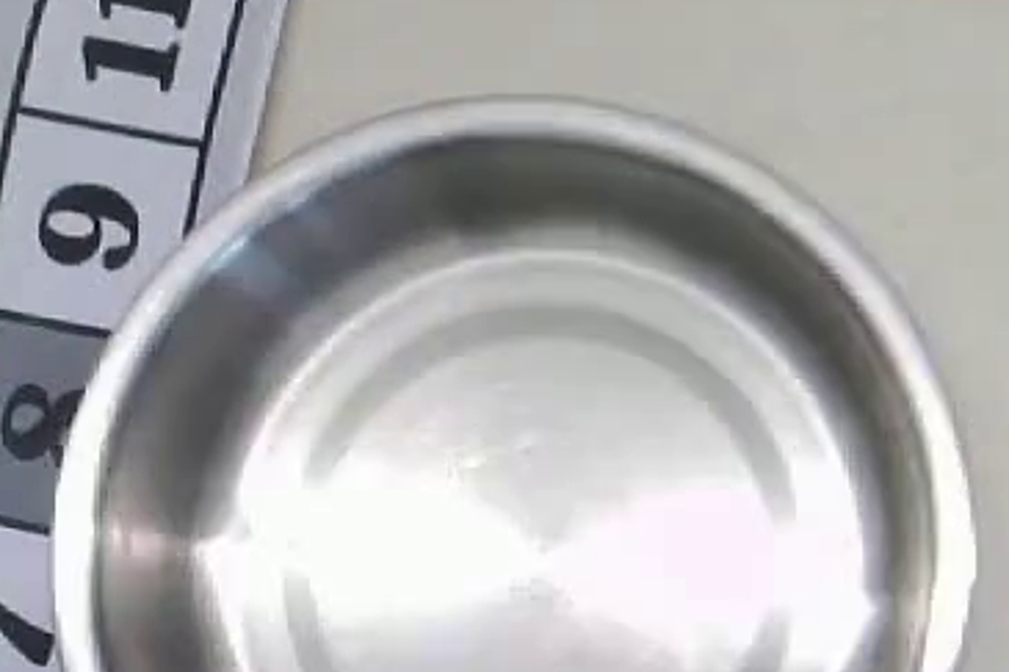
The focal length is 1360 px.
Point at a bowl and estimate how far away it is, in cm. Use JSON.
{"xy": [515, 454], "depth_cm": 30.6}
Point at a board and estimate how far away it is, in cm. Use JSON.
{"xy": [37, 87], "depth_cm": 31.4}
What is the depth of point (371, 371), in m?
0.307
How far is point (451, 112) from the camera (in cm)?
26.7
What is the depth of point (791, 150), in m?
0.310
